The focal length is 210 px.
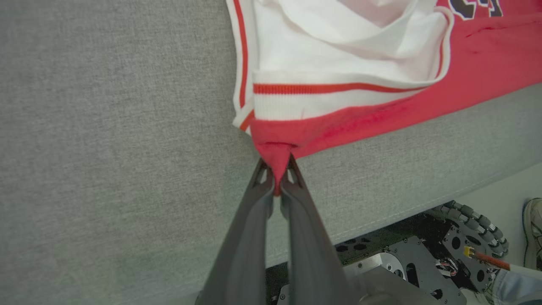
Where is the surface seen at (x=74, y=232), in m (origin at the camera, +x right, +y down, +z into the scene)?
(-0.115, 0.051, 0.115)

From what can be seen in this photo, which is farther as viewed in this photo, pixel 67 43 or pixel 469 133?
pixel 469 133

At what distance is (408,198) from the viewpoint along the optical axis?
0.591ft

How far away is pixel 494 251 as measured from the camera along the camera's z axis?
0.411 meters

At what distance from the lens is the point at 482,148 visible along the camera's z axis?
0.635ft

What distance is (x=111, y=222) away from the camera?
120mm

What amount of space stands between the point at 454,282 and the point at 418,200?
0.480 metres

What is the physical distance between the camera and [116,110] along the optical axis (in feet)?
0.387

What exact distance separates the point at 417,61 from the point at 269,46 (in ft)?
0.370

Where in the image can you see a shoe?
(532, 233)

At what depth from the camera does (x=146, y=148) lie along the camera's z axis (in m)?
0.122

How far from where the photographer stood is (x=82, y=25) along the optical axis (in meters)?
0.115

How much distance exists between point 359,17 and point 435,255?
0.552m

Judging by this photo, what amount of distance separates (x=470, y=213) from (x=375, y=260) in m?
0.240

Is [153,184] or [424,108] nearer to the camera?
[153,184]

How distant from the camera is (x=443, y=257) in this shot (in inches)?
17.48

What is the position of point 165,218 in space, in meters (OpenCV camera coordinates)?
(-0.066, 0.045, 0.128)

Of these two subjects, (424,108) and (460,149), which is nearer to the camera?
(424,108)
